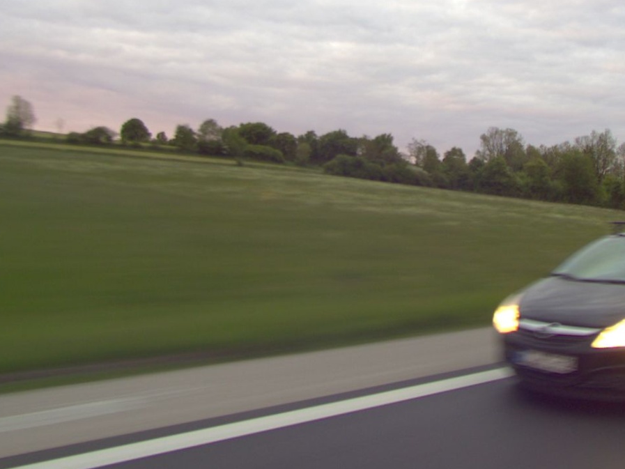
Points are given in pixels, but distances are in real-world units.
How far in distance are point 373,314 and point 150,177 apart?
5573cm

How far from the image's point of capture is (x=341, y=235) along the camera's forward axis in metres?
26.9

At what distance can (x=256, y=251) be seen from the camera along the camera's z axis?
20153 mm

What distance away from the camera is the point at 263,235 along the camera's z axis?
77.8ft

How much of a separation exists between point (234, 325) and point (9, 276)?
707cm

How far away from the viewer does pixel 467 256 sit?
2360 centimetres

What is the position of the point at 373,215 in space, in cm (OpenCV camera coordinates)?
(365, -109, 4073)

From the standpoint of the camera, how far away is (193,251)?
19787mm

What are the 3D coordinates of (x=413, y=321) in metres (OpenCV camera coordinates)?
(1.46, 1.20, 9.88)

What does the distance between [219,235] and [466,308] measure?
14360 mm

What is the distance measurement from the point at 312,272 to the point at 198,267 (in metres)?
2.89

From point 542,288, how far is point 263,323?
3.91m

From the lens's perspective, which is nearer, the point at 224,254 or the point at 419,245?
the point at 224,254

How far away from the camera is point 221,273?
52.9 feet

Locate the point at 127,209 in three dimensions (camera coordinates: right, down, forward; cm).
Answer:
(-755, -99, 2917)

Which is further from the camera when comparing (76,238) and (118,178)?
(118,178)

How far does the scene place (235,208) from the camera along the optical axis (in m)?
39.2

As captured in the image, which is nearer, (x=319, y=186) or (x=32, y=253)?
(x=32, y=253)

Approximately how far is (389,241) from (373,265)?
27.0 ft

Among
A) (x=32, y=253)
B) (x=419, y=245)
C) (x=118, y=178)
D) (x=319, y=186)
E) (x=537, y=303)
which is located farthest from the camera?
(x=319, y=186)

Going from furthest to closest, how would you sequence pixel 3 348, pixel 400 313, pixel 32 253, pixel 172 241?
pixel 172 241 > pixel 32 253 > pixel 400 313 > pixel 3 348

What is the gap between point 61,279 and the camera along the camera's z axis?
13877mm

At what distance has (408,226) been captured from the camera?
35.4 metres
